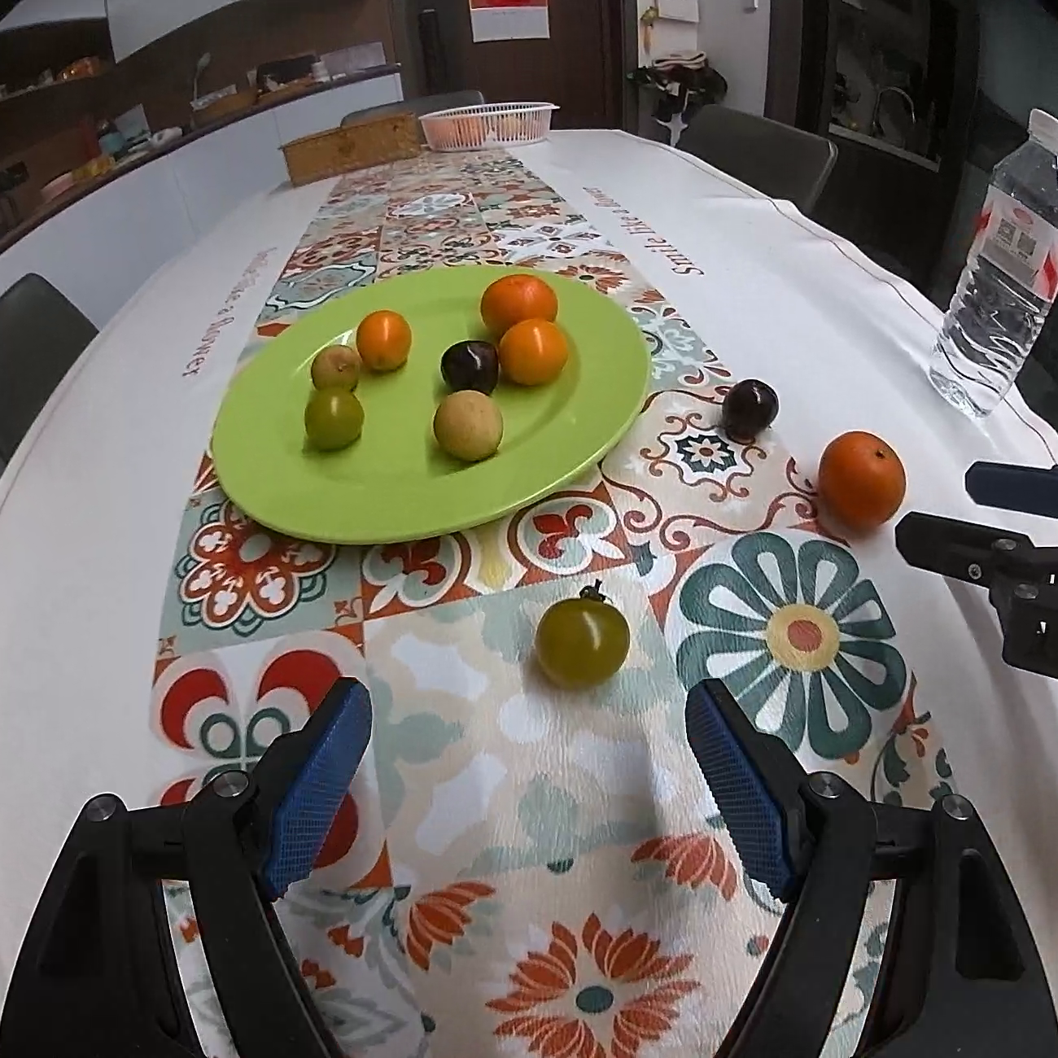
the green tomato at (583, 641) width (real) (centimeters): 3
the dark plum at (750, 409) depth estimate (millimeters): 197
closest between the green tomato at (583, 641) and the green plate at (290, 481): green tomato
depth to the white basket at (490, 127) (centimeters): 65
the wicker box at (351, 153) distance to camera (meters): 0.65
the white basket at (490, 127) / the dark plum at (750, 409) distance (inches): 33
